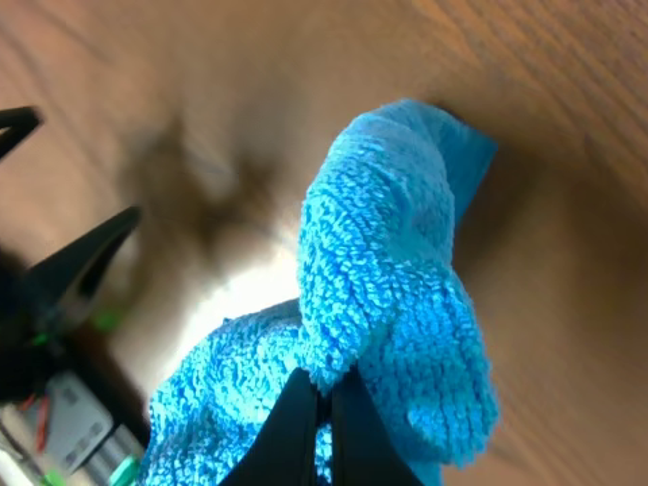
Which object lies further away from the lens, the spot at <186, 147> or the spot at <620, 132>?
spot at <186, 147>
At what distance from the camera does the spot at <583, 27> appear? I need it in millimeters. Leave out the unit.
291
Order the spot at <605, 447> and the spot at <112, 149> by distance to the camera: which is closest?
spot at <605, 447>
